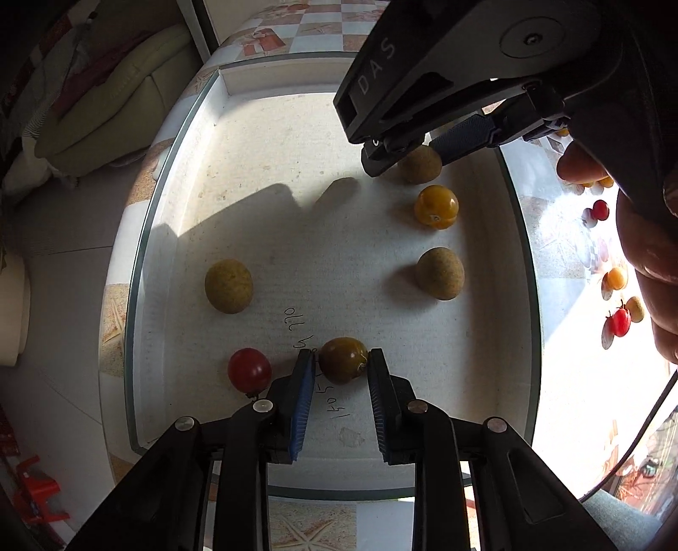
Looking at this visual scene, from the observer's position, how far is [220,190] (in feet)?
0.505

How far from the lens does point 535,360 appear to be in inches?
3.94

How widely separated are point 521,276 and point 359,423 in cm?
11.6

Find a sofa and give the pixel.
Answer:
(114, 98)

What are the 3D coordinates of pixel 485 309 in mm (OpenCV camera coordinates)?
(84, 12, 136)

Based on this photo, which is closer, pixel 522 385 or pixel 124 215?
pixel 522 385

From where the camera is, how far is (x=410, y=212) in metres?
0.148

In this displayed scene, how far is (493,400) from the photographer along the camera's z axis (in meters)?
0.126

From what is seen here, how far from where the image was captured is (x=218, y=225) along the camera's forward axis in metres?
0.148

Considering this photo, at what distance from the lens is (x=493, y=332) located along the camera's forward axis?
134 millimetres

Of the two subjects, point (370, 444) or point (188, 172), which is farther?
point (188, 172)

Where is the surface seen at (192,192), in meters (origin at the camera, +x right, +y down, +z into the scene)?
(-0.106, -0.069, 0.155)

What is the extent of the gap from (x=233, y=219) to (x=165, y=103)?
3.238ft

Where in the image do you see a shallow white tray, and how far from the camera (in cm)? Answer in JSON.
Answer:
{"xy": [237, 140], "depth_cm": 16.5}

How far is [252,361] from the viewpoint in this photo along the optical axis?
0.376 feet

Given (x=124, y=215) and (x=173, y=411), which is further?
(x=124, y=215)

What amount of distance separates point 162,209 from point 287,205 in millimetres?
80

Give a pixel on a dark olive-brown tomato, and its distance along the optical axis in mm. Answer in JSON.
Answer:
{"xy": [343, 360], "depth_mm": 114}

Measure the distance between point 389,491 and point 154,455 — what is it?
0.095 metres

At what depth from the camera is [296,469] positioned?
0.111m

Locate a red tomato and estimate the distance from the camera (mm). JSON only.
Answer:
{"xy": [249, 370], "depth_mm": 112}

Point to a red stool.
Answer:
(38,492)
